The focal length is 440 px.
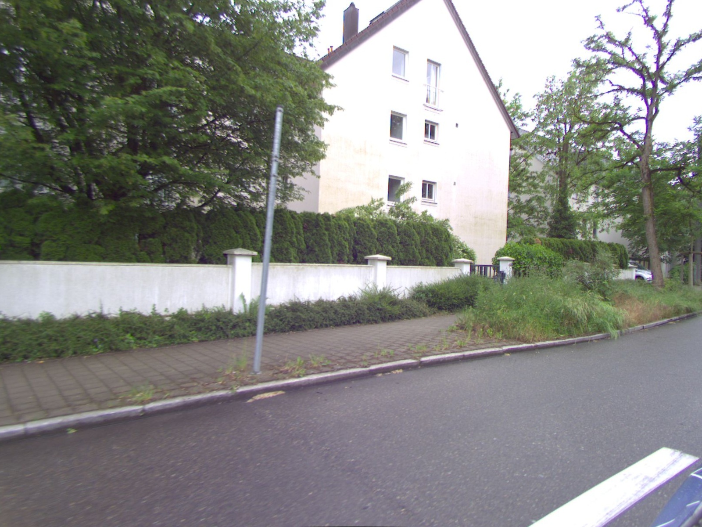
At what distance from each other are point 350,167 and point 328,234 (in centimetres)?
742

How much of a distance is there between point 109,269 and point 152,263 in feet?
2.18

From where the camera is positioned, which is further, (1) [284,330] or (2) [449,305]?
(2) [449,305]

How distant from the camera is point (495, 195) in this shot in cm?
2237

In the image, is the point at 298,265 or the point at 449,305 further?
the point at 449,305

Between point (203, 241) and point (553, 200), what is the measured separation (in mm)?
31189

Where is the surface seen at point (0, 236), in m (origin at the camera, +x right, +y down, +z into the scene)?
(-5.12, -0.39, 6.41)

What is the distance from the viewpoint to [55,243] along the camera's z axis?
6890 mm

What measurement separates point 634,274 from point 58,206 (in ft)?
93.3

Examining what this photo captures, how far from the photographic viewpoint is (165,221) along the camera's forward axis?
8038 mm

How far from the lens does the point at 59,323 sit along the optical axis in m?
6.44

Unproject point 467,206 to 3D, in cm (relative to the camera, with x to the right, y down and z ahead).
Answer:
(574, -268, 2128)

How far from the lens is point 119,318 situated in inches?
280

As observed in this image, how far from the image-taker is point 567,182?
27359mm

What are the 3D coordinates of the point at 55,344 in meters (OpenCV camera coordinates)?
(-3.94, 1.03, 5.84)

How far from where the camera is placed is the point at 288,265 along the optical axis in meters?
9.33

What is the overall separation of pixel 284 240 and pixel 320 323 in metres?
2.11

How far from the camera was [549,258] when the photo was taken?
16.5 metres

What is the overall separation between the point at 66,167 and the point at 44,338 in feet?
8.26

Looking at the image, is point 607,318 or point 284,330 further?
point 607,318

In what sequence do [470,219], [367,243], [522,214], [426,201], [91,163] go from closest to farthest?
[91,163] → [367,243] → [426,201] → [470,219] → [522,214]

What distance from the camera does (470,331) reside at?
8243mm

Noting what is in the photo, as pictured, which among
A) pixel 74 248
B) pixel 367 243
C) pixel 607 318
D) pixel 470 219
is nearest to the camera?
pixel 74 248
